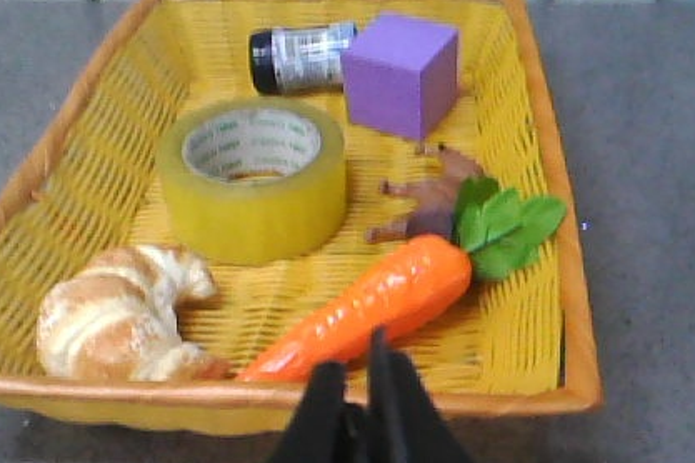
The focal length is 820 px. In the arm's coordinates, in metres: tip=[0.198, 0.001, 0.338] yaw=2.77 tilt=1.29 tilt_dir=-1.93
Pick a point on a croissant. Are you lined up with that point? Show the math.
Croissant: at (122, 313)
Where the gripper would land, going straight down: below the image
Offset right in the image ~ -0.113 m
Offset up in the image ~ 0.192 m
Image right, in the arm's axes = (cos(yaw), sin(yaw)) = (cos(2.77), sin(2.77)) = (-0.932, 0.363)
Image up, in the arm's axes = (-sin(yaw), cos(yaw)) = (-0.363, -0.932)
Move = offset right * image right + offset up * image up = -0.113 * (-0.932, 0.363) + 0.192 * (-0.363, -0.932) = (0.036, -0.220) m
Goal = tip + move = (0.198, 0.001) + (0.036, -0.220) = (0.234, -0.219) m
Length of the move = sqrt(0.036**2 + (-0.220)**2) = 0.223 m
Lined up (within 0.02 m)? 0.223 >= 0.02, so no
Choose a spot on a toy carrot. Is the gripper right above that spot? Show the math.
Toy carrot: at (379, 300)
Where the gripper would land, going straight down: below the image
Offset right in the image ~ 0.003 m
Offset up in the image ~ 0.210 m
Image right, in the arm's axes = (cos(yaw), sin(yaw)) = (cos(2.77), sin(2.77)) = (-0.932, 0.363)
Image up, in the arm's axes = (-sin(yaw), cos(yaw)) = (-0.363, -0.932)
Move = offset right * image right + offset up * image up = 0.003 * (-0.932, 0.363) + 0.210 * (-0.363, -0.932) = (-0.079, -0.195) m
Goal = tip + move = (0.198, 0.001) + (-0.079, -0.195) = (0.119, -0.194) m
Length of the move = sqrt((-0.079)**2 + (-0.195)**2) = 0.210 m
Lined up (within 0.02 m)? 0.210 >= 0.02, so no
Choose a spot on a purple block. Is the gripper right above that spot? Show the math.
Purple block: at (402, 74)
Where the gripper would land, going straight down: below the image
Offset right in the image ~ 0.024 m
Offset up in the image ~ 0.393 m
Image right, in the arm's axes = (cos(yaw), sin(yaw)) = (cos(2.77), sin(2.77)) = (-0.932, 0.363)
Image up, in the arm's axes = (-sin(yaw), cos(yaw)) = (-0.363, -0.932)
Move = offset right * image right + offset up * image up = 0.024 * (-0.932, 0.363) + 0.393 * (-0.363, -0.932) = (-0.165, -0.358) m
Goal = tip + move = (0.198, 0.001) + (-0.165, -0.358) = (0.033, -0.357) m
Length of the move = sqrt((-0.165)**2 + (-0.358)**2) = 0.394 m
Lined up (within 0.02 m)? 0.394 >= 0.02, so no
